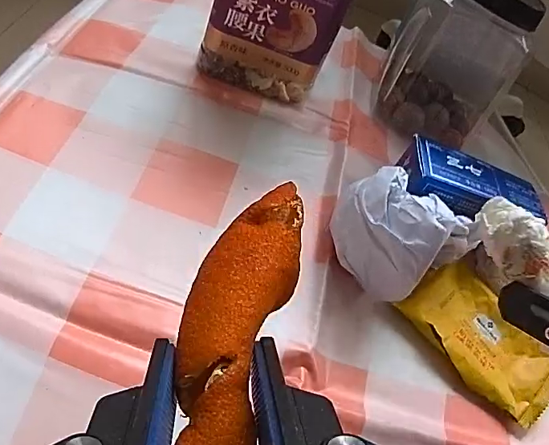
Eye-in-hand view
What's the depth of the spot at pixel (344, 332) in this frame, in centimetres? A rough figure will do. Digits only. 28
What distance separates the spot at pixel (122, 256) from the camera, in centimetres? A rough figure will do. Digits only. 26
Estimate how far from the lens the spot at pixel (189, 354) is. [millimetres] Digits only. 108
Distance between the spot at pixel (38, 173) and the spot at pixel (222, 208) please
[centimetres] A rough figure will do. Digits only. 12
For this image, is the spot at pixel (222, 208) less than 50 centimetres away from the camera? yes
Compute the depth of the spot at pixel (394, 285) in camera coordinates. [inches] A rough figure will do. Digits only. 11
